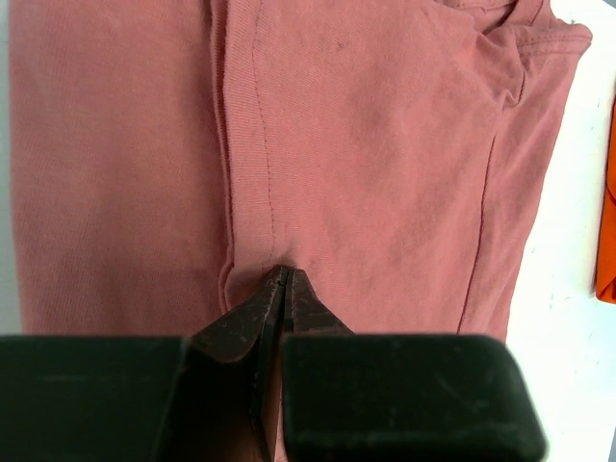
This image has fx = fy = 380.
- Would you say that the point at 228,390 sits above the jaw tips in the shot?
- No.
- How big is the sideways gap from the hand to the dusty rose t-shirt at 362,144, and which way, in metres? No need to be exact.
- Probably 0.03m right.
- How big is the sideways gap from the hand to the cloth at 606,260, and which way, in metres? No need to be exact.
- Probably 0.29m right.
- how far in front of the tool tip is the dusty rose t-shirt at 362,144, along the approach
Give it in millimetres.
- 48mm or so.
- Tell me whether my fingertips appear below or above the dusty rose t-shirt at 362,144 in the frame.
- The fingertips appear below the dusty rose t-shirt at 362,144 in the frame.
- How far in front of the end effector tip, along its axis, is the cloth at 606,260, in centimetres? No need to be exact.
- About 12cm along the axis.
